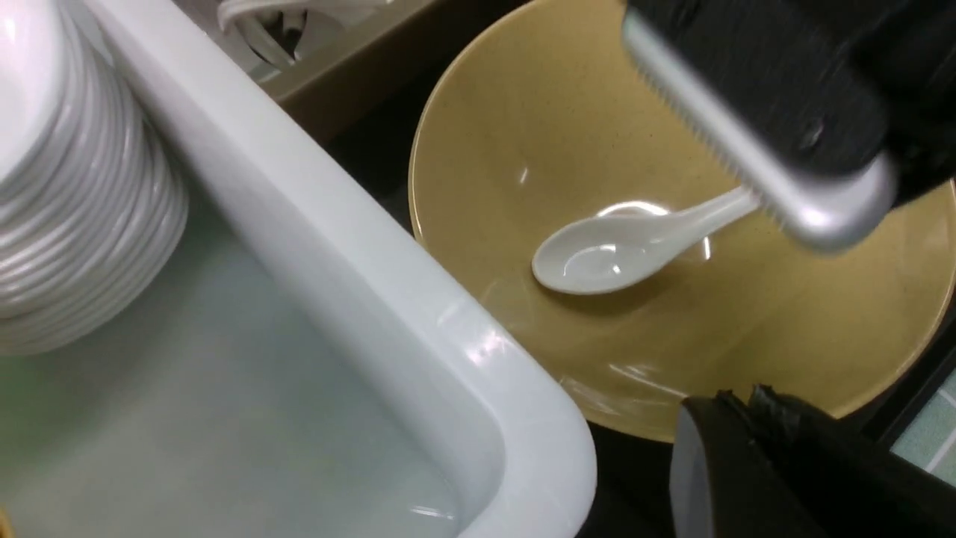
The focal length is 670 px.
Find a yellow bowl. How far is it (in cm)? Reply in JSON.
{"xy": [553, 144], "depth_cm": 35.8}
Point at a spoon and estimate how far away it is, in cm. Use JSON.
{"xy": [609, 249], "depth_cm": 33.6}
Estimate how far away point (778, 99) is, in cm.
15.7
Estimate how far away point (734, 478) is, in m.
0.09
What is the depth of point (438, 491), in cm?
31.0
